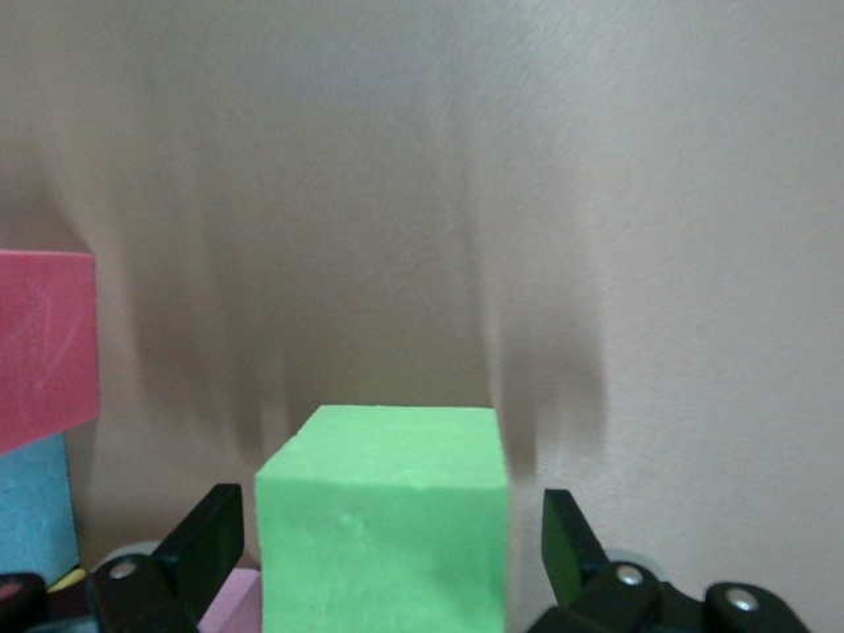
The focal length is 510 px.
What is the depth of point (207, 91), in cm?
16.8
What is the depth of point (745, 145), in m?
0.153
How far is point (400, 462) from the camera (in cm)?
12.3
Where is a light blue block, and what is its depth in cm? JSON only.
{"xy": [36, 513], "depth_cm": 17.5}
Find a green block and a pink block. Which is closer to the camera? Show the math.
Green block: pixel (383, 501), depth ~ 11.2 cm
Pink block: pixel (48, 310), depth ~ 16.0 cm
Depths: 11.2 < 16.0
Closer to the camera: green block
